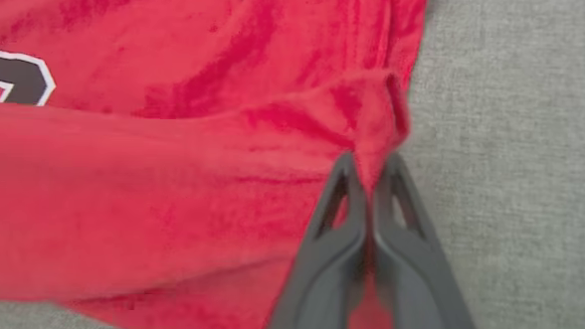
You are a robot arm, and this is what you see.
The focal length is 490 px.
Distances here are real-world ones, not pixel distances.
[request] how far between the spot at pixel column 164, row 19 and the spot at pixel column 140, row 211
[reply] 8.8 centimetres.
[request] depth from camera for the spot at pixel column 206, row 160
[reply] 15.2 centimetres.
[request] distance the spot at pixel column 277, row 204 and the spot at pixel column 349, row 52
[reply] 6.3 centimetres.
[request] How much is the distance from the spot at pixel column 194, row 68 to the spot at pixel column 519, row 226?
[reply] 12.7 centimetres.
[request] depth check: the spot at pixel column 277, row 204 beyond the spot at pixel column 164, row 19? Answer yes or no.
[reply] No.
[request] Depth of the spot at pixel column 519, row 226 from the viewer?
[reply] 14.0 centimetres.
